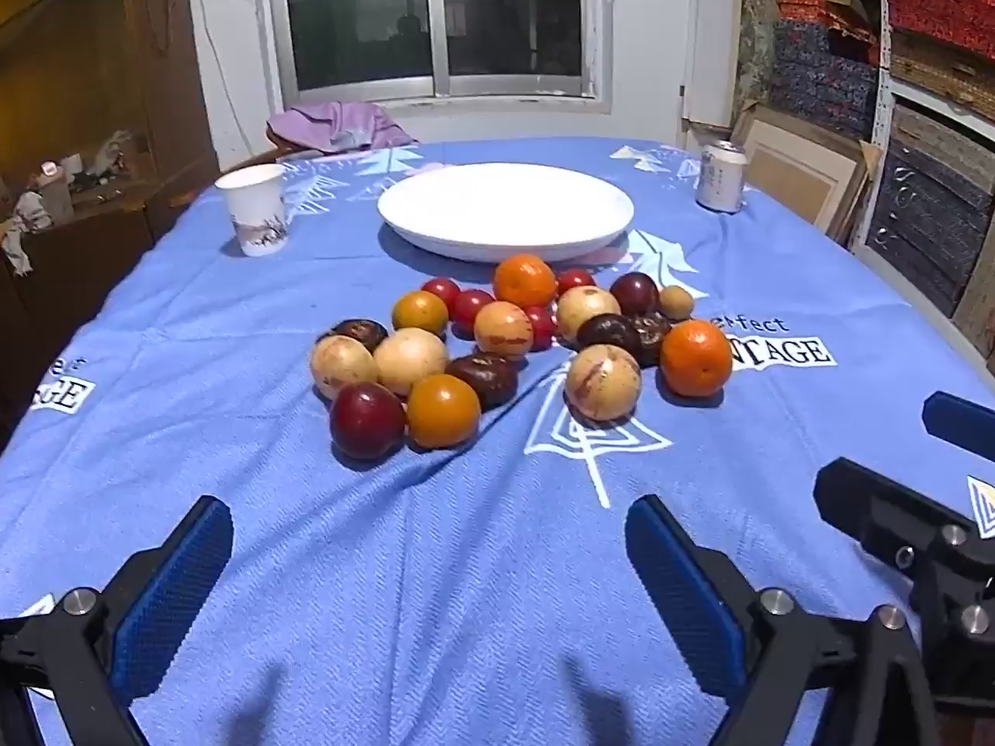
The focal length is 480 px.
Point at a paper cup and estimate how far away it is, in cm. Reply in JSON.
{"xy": [250, 190], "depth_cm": 42.2}
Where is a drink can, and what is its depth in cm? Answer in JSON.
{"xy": [722, 173], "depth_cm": 48.4}
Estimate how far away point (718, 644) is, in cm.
6.1
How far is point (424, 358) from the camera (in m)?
0.274
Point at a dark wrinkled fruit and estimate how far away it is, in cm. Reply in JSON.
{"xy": [488, 373], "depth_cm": 26.5}
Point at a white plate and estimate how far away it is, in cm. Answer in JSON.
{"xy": [467, 211], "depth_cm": 50.0}
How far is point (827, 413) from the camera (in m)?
0.237
